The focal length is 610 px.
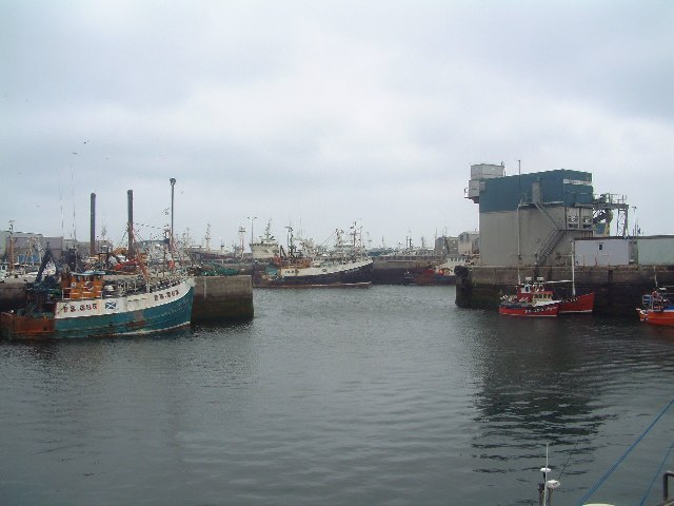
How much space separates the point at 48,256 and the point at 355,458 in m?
38.4

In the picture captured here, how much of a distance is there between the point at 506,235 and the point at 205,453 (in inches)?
2148

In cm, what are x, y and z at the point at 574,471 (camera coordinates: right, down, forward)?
(592, 545, 1532)

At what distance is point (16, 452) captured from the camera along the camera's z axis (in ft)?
56.4

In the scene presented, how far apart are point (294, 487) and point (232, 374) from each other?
46.7 feet

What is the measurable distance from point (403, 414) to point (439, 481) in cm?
568

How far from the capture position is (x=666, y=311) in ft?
144

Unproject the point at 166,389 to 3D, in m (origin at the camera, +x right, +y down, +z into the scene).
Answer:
(-6.92, 5.55, 25.00)

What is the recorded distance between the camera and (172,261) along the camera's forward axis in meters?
55.2

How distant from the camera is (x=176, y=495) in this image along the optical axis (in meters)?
14.1

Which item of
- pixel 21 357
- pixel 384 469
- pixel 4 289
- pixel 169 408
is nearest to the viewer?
pixel 384 469

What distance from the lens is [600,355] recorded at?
31844 millimetres

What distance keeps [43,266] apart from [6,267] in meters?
31.5

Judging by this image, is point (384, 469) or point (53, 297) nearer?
point (384, 469)

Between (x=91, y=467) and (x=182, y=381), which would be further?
(x=182, y=381)

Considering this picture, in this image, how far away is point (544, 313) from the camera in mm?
51812

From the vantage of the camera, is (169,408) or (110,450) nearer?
(110,450)

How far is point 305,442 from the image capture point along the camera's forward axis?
17.7 metres

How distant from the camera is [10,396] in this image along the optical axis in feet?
78.8

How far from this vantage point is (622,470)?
15.4m

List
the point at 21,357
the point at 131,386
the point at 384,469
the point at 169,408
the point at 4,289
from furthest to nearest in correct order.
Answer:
1. the point at 4,289
2. the point at 21,357
3. the point at 131,386
4. the point at 169,408
5. the point at 384,469

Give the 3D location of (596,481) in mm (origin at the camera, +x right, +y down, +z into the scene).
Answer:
(6234, 5475, 14750)

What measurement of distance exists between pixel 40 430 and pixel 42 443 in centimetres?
140
